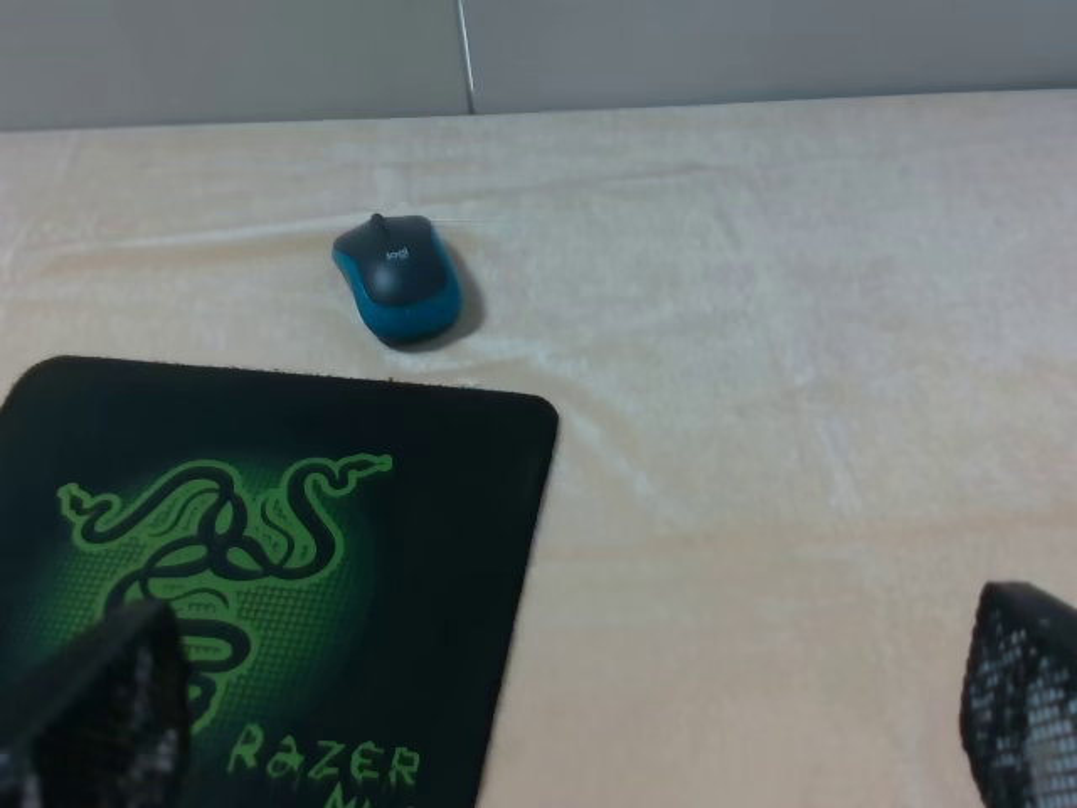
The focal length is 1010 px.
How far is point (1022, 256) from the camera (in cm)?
54.4
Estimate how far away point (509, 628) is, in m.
0.413
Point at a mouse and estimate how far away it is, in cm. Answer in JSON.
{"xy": [397, 268], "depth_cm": 50.9}
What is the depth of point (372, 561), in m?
0.435
